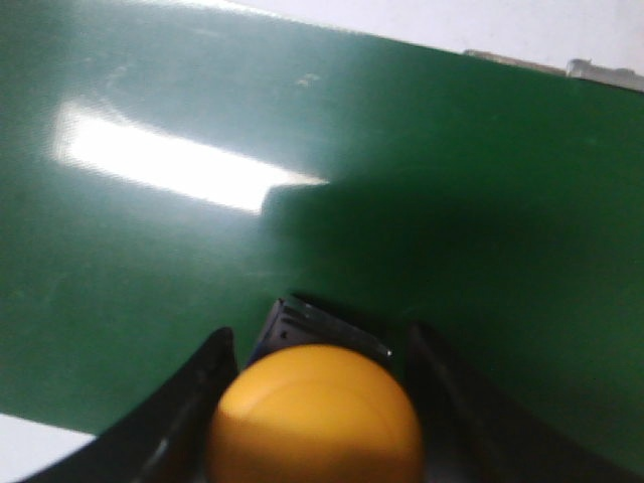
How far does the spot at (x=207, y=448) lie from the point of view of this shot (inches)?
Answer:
2.7 in.
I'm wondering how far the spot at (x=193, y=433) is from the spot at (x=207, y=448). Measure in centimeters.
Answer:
0.7 cm.
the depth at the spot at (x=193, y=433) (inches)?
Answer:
2.9 in.
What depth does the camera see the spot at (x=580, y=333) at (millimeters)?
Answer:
162 mm.
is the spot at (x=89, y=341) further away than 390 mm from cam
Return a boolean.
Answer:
False
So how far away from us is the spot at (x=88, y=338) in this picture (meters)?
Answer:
0.163 m.
